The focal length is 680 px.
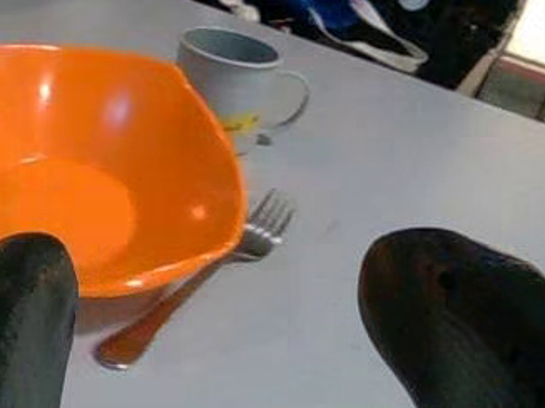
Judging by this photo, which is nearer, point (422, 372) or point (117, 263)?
point (422, 372)

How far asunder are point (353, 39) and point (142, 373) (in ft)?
2.461

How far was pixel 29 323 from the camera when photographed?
0.075 m

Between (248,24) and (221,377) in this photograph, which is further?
(248,24)

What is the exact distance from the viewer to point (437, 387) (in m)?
0.087

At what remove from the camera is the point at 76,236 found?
1.211ft

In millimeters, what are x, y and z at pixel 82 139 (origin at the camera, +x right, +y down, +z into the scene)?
(-120, -41, 419)

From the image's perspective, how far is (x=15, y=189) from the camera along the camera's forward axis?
0.382 meters

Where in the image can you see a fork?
[189, 286]

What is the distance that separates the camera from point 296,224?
452 millimetres

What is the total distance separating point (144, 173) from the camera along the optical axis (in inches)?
16.32

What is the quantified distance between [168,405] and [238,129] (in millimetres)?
263

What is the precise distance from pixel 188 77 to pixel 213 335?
213 mm

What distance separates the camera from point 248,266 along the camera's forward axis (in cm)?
39.5

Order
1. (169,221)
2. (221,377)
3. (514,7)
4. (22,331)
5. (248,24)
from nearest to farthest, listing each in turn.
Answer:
(22,331) < (221,377) < (169,221) < (248,24) < (514,7)

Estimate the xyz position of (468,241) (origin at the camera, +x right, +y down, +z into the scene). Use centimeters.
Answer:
(2.5, 0.5, 9.3)

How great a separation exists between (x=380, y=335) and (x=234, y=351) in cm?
24.0

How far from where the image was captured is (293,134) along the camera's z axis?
1.890ft
